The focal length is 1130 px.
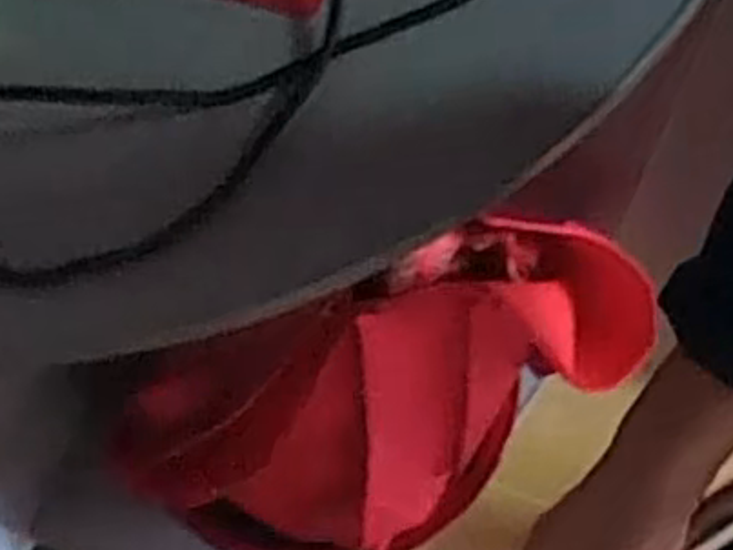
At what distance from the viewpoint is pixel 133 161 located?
1.718 feet

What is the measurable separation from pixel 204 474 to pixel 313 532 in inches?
6.37

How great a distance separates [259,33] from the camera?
542mm

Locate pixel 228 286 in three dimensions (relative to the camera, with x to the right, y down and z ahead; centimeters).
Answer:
(-6.7, 0.6, 53.7)

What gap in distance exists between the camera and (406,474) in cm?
89.1

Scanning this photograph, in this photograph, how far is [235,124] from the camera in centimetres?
53.0

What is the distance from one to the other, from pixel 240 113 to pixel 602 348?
0.45 metres

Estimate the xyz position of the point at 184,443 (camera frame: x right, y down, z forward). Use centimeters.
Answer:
(-12.2, 11.2, 73.9)

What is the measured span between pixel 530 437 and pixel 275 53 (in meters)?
0.73

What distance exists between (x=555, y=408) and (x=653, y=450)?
2.272 feet

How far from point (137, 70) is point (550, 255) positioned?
1.407 feet

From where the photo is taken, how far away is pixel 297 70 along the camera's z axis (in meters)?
0.53

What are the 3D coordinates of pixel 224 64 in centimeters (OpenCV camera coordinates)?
(-6.8, -9.8, 54.5)

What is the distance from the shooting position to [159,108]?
20.35 inches

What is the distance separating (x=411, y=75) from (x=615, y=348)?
0.40 m

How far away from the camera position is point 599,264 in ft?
2.87

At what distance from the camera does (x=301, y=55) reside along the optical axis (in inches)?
20.96

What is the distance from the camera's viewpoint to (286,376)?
73.4 centimetres
